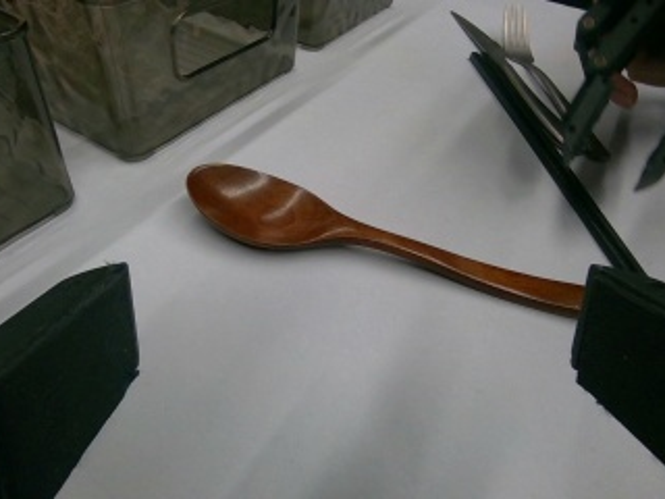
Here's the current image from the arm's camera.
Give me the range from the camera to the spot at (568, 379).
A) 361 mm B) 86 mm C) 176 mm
C)
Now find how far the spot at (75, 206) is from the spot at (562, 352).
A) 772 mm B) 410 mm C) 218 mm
C)
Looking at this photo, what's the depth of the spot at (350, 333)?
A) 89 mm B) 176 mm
B)
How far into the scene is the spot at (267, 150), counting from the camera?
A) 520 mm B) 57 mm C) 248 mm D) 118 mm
C)
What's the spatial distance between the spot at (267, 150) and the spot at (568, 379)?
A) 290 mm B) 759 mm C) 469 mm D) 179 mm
D)
